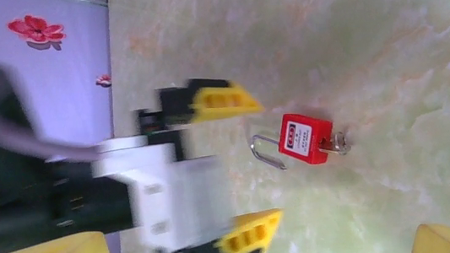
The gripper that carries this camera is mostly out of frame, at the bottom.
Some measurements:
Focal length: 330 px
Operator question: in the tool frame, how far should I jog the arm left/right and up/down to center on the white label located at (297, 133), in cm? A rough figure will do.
Right 4 centimetres and down 7 centimetres.
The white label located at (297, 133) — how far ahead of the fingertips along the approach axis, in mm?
198 millimetres.
